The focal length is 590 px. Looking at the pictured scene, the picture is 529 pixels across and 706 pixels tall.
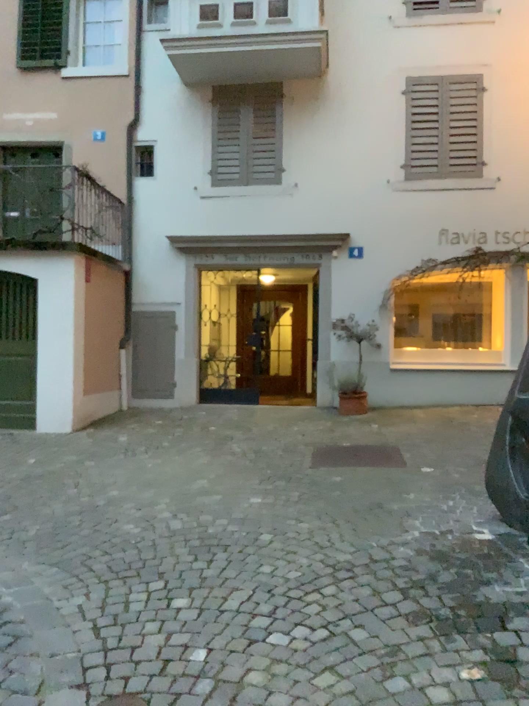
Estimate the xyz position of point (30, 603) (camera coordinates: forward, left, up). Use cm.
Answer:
(292, 116, -128)

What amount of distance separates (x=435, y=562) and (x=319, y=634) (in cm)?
87

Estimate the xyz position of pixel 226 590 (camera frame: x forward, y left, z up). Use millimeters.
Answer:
(2945, 187, -1225)

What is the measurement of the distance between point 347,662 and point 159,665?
2.46 ft

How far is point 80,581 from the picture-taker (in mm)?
3146

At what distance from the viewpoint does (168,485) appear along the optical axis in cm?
481

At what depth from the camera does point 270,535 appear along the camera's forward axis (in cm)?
363

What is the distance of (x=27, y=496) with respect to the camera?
4.61m

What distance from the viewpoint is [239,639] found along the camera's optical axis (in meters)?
2.49

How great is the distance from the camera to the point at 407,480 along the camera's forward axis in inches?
180

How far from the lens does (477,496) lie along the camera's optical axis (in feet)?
13.3

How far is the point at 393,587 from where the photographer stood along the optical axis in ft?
9.24

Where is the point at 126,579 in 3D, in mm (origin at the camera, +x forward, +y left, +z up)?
(3154, 733, -1253)

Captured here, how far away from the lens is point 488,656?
2.23m
